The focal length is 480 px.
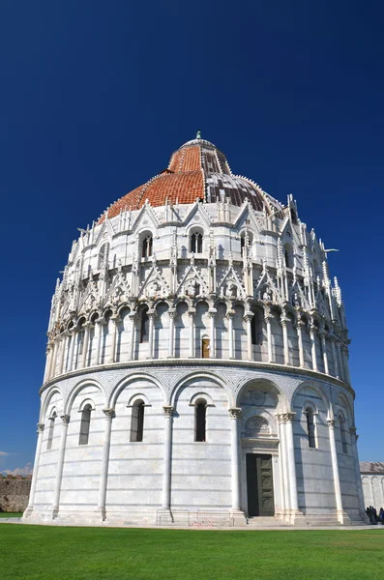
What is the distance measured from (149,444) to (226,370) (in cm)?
604

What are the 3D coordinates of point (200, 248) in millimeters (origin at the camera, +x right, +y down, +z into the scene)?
(609, -2876, 33500)

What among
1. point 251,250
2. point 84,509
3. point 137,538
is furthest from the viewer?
point 251,250

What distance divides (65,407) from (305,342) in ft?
53.0

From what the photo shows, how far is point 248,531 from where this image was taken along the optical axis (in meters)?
21.4

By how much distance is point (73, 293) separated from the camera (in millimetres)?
34375

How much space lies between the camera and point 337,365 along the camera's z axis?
33.7m

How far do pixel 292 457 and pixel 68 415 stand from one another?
14012 millimetres

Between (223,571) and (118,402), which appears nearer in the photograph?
(223,571)

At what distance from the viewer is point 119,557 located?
1148 centimetres

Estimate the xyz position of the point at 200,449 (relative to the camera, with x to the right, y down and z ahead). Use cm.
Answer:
(48, 878, 2641)

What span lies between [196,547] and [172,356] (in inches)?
596

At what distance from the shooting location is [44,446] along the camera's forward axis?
32.3m

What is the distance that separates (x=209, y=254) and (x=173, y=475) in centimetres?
1390

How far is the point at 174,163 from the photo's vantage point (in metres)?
49.5

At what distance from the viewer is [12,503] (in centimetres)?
4925

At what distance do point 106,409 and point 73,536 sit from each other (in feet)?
36.3

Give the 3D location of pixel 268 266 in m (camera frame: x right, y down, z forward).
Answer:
(5.26, -1.63, 32.94)

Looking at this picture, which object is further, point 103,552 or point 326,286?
point 326,286

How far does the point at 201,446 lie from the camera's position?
2648 cm

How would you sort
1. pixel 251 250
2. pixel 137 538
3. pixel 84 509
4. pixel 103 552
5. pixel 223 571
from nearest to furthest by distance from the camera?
pixel 223 571, pixel 103 552, pixel 137 538, pixel 84 509, pixel 251 250

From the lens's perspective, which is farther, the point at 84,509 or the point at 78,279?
the point at 78,279

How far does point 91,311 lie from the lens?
32250 mm
